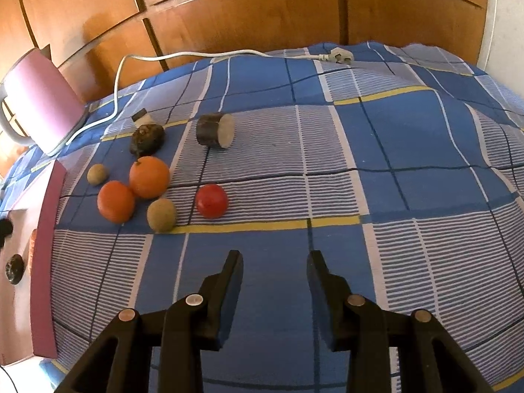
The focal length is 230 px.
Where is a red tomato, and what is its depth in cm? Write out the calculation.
Position in the image: (211, 201)
Opposite edges: (211, 184), (211, 219)
Size in pixels = 219 - 184 = 35 px
Real size ≈ 2.6 cm
Depth = focal length · real size / size in pixels = 230 · 2.6 / 35 = 17.1 cm
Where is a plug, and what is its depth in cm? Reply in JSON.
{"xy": [337, 56], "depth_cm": 28.9}
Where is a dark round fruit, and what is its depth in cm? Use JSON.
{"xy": [147, 138], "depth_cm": 22.8}
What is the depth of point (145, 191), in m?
0.181
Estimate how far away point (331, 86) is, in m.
0.252
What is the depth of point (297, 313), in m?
0.122
